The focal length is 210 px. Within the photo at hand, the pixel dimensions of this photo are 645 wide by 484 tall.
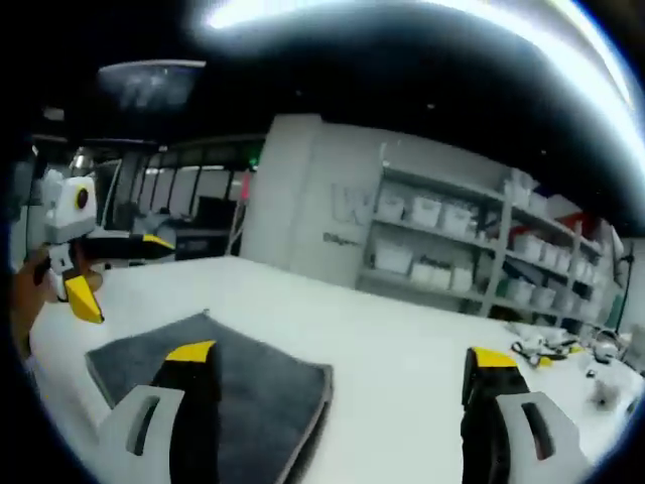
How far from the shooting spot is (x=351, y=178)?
2676 millimetres

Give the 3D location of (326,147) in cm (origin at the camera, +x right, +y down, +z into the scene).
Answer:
(-13.9, -142.9, 268.2)

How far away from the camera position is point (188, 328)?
1.173 ft

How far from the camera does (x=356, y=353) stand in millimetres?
468

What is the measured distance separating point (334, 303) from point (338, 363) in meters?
0.39

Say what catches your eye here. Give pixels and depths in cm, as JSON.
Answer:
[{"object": "towel", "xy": [252, 388], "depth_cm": 26.6}]

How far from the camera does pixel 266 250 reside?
2.71 metres

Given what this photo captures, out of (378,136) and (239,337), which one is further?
(378,136)

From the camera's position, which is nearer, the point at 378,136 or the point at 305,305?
the point at 305,305

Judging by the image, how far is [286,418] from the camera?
220 millimetres

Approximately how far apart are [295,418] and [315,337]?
0.29m

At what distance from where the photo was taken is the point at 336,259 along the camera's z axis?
2.77 metres

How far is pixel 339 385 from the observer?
33.8 centimetres

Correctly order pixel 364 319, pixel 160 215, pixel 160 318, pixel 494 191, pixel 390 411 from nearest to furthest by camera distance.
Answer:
pixel 390 411
pixel 160 318
pixel 364 319
pixel 160 215
pixel 494 191

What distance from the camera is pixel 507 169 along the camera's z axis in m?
2.29

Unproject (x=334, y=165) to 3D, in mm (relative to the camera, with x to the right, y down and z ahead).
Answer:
(-27, -1148, 2688)

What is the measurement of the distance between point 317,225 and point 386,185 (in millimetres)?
1024

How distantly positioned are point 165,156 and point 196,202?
2023 mm
